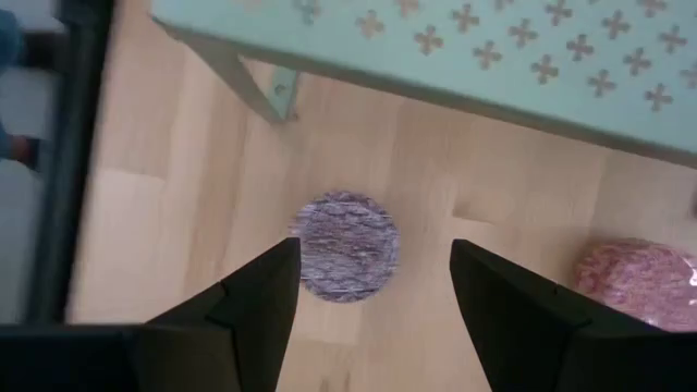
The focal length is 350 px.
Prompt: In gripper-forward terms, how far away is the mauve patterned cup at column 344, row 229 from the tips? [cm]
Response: roughly 7.5 cm

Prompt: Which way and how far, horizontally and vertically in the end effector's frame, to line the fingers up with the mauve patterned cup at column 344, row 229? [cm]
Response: 1.2 cm left, 2.7 cm down

